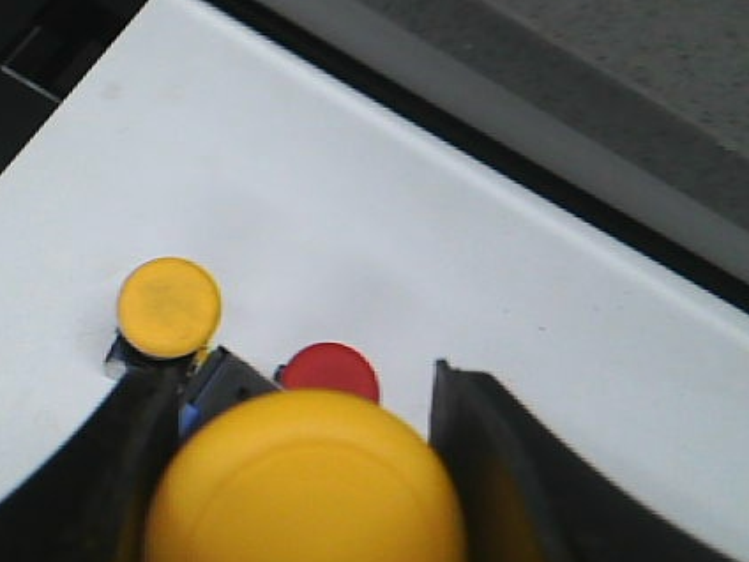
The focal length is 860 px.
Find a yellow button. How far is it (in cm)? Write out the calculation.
Pixel: (170, 299)
Endpoints: (117, 307), (219, 307)
Apparent size = 219 - 117 = 102 px
Real size ≈ 3.7 cm
Distance = focal length · real size / apparent size = 860 · 3.7 / 102 = 31.2 cm
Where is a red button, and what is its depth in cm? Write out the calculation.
Pixel: (324, 364)
Endpoints: (289, 362), (375, 375)
Apparent size = √((375 - 289)² + (375 - 362)²) = 87 px
Real size ≈ 3.2 cm
Distance = focal length · real size / apparent size = 860 · 3.2 / 87 = 31.6 cm
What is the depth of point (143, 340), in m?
0.306
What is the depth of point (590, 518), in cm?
8.2
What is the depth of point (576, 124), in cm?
40.1
